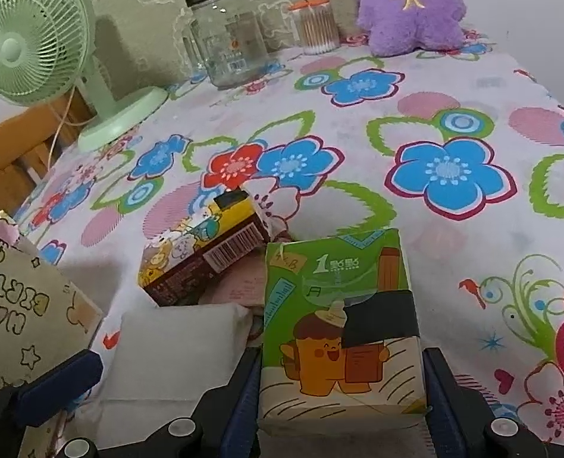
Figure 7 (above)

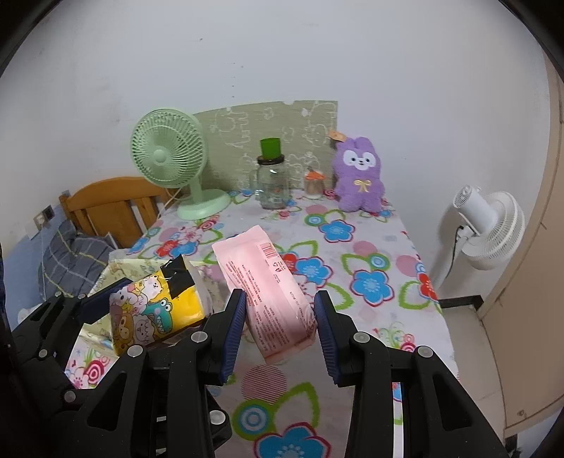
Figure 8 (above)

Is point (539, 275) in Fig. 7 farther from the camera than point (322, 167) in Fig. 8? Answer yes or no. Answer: No
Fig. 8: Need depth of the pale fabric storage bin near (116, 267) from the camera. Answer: 29.9 cm
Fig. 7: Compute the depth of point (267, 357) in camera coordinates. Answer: 10.8 cm
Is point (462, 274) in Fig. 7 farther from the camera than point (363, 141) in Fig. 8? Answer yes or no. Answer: No
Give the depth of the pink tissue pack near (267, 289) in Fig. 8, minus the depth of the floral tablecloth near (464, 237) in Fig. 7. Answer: -4.4 cm
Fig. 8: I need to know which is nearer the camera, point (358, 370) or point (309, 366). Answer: Point (358, 370)
